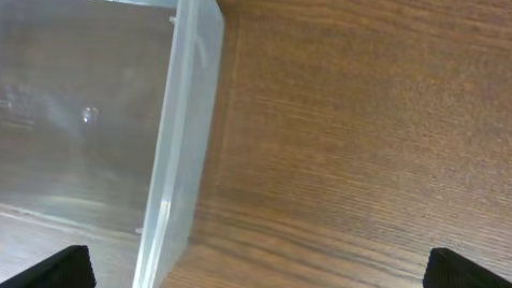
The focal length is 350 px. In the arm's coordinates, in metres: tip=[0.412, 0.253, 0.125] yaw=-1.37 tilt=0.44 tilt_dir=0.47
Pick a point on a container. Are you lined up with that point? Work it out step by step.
Container: pixel (68, 30)
Going straight down, the gripper lands at: (280, 188)
Offset right in the image ≈ -0.150 m
Offset up in the image ≈ 0.108 m
Image right, in the arm's axes = (cos(yaw), sin(yaw)) = (cos(-1.37), sin(-1.37)) = (0.199, -0.980)
Image up, in the arm's axes = (-sin(yaw), cos(yaw)) = (0.980, 0.199)
Move = offset right · image right + offset up · image up = -0.150 · (0.199, -0.980) + 0.108 · (0.980, 0.199) = (0.076, 0.168) m
New position = tip + move = (0.412, 0.253) + (0.076, 0.168) = (0.488, 0.421) m
Distance to move = √(0.076² + 0.168²) = 0.184 m
Lined up (within 0.02 m)? 0.184 ≥ 0.02, so no
